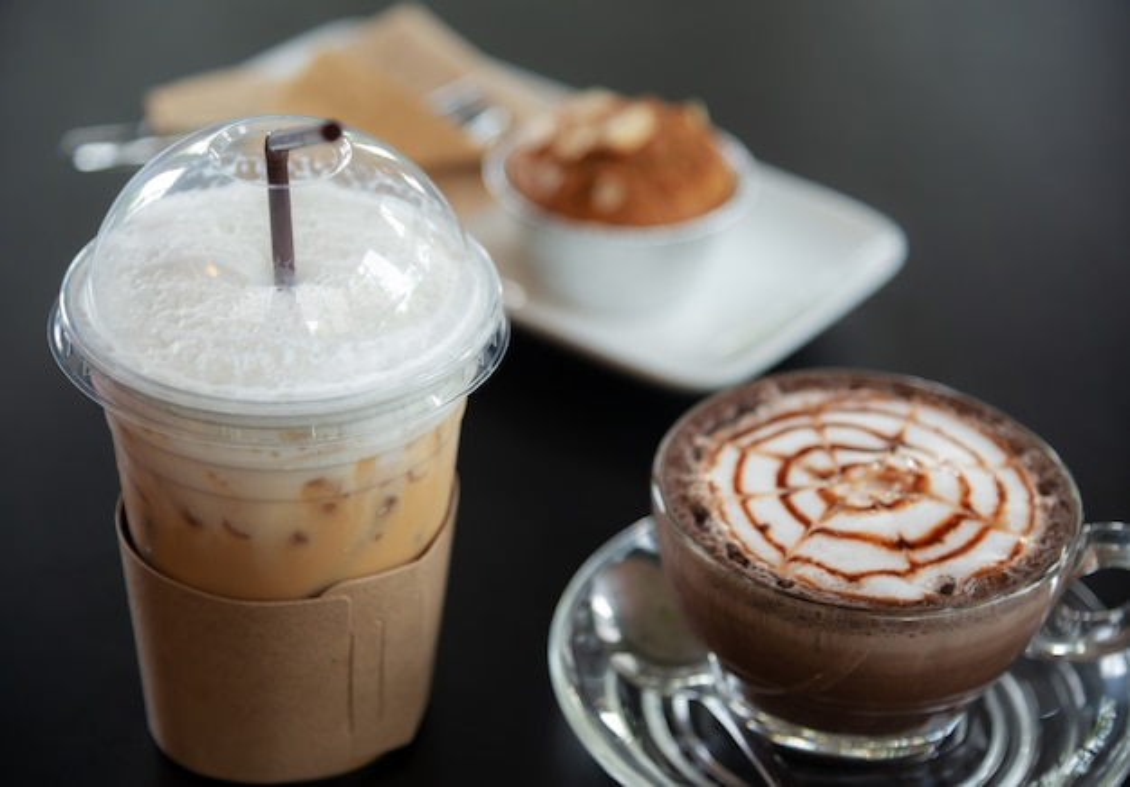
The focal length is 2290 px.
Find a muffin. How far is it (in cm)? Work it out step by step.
Position in the image: (620, 201)
Opposite edges: (500, 204), (750, 197)
Size in pixels = √((750 − 500)² + (204 − 197)²) = 250 px
Real size ≈ 7.9 cm
Depth = focal length × real size ÷ size in pixels = 2290 × 7.9 ÷ 250 = 72.4 cm
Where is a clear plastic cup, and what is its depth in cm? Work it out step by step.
Position in the image: (278, 367)
Opposite edges: (278, 778), (284, 118)
Size in pixels = √((284 − 278)² + (778 − 118)²) = 660 px
Real size ≈ 15.0 cm
Depth = focal length × real size ÷ size in pixels = 2290 × 15.0 ÷ 660 = 52.0 cm
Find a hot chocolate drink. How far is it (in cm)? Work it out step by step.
Position in the image: (860, 547)
Opposite edges: (657, 508), (1055, 583)
Size in pixels = √((1055 − 657)² + (583 − 508)²) = 405 px
Real size ≈ 9.7 cm
Depth = focal length × real size ÷ size in pixels = 2290 × 9.7 ÷ 405 = 54.8 cm
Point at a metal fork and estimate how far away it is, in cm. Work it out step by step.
Position in the image: (147, 143)
Opposite edges: (60, 150), (504, 107)
Size in pixels = √((504 − 60)² + (150 − 107)²) = 446 px
Real size ≈ 15.3 cm
Depth = focal length × real size ÷ size in pixels = 2290 × 15.3 ÷ 446 = 78.6 cm
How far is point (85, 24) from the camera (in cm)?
87.1
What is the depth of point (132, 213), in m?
0.53
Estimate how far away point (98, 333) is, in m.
0.51
